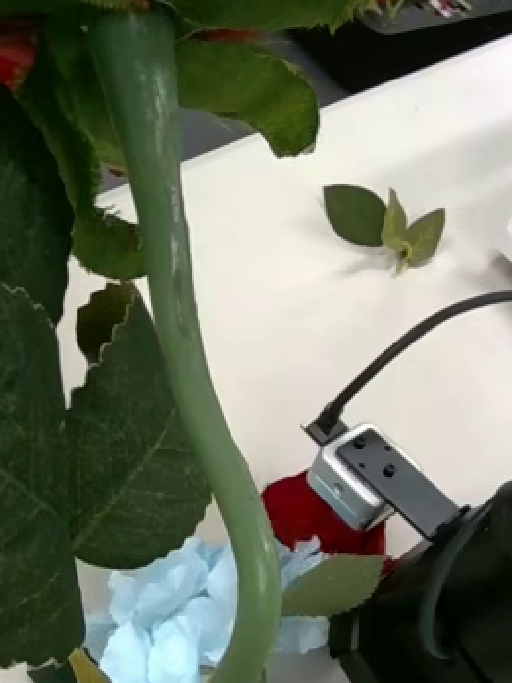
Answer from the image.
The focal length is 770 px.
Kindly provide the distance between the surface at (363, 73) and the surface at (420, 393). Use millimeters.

~1731 millimeters

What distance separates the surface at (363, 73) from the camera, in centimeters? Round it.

Around 214 centimeters.

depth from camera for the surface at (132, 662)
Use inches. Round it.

13 inches.

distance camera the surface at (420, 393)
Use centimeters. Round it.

Close to 58 centimeters.

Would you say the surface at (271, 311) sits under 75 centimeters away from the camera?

Yes.

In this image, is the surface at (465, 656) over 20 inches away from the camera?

No.

